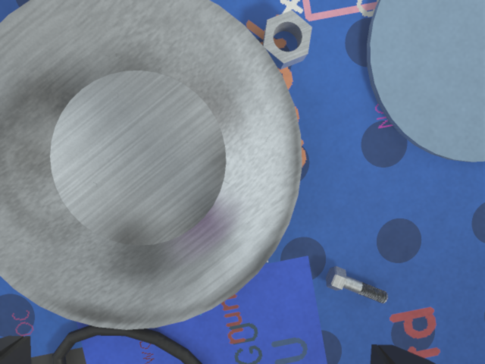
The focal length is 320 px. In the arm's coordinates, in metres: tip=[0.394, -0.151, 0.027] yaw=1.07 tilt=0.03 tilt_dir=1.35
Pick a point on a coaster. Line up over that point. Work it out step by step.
Coaster: at (431, 73)
Going straight down, the gripper lands at: (211, 292)
Gap right in the picture ≈ 0.097 m
Gap up in the picture ≈ 0.106 m
Picture right, in the arm's axes = (cos(yaw), sin(yaw)) = (cos(1.07), sin(1.07)) = (0.480, 0.877)
Picture up, in the arm's axes = (-sin(yaw), cos(yaw)) = (-0.877, 0.480)
Move = gap right × picture right + gap up × picture up = 0.097 × (0.480, 0.877) + 0.106 × (-0.877, 0.480) = (-0.046, 0.136) m
Goal = tip + move = (0.394, -0.151) + (-0.046, 0.136) = (0.348, -0.015) m
Length of the move = √((-0.046)² + 0.136²) = 0.144 m
Lined up before the move (within 0.02 m)? 0.144 ≥ 0.02, so no
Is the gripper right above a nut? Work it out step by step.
Nut: at (293, 28)
Going straight down, the gripper lands at: (211, 292)
Gap right in the picture ≈ 0.034 m
Gap up in the picture ≈ 0.122 m
Picture right, in the arm's axes = (cos(yaw), sin(yaw)) = (cos(1.07), sin(1.07)) = (0.480, 0.877)
Picture up, in the arm's axes = (-sin(yaw), cos(yaw)) = (-0.877, 0.480)
Move = gap right × picture right + gap up × picture up = 0.034 × (0.480, 0.877) + 0.122 × (-0.877, 0.480) = (-0.091, 0.088) m
Goal = tip + move = (0.394, -0.151) + (-0.091, 0.088) = (0.303, -0.063) m
Length of the move = √((-0.091)² + 0.088²) = 0.127 m
Lined up (within 0.02 m)? 0.127 ≥ 0.02, so no
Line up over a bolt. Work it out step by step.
Bolt: at (353, 284)
Going straight down, the gripper lands at: (211, 292)
Gap right in the picture ≈ 0.065 m
Gap up in the picture ≈ 0.008 m
Picture right, in the arm's axes = (cos(yaw), sin(yaw)) = (cos(1.07), sin(1.07)) = (0.480, 0.877)
Picture up, in the arm's axes = (-sin(yaw), cos(yaw)) = (-0.877, 0.480)
Move = gap right × picture right + gap up × picture up = 0.065 × (0.480, 0.877) + 0.008 × (-0.877, 0.480) = (0.024, 0.061) m
Goal = tip + move = (0.394, -0.151) + (0.024, 0.061) = (0.418, -0.090) m
Length of the move = √(0.024² + 0.061²) = 0.066 m
Lined up before the move (within 0.02 m)? 0.066 ≥ 0.02, so no
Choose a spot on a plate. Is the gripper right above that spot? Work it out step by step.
Plate: at (139, 158)
Going straight down, the gripper lands at: (211, 292)
Gap right in the picture ≈ -0.033 m
Gap up in the picture ≈ 0.063 m
Picture right, in the arm's axes = (cos(yaw), sin(yaw)) = (cos(1.07), sin(1.07)) = (0.480, 0.877)
Picture up, in the arm's axes = (-sin(yaw), cos(yaw)) = (-0.877, 0.480)
Move = gap right × picture right + gap up × picture up = -0.033 × (0.480, 0.877) + 0.063 × (-0.877, 0.480) = (-0.071, 0.001) m
Goal = tip + move = (0.394, -0.151) + (-0.071, 0.001) = (0.323, -0.150) m
Length of the move = √((-0.071)² + 0.001²) = 0.071 m
Lined up (within 0.02 m)? 0.071 ≥ 0.02, so no
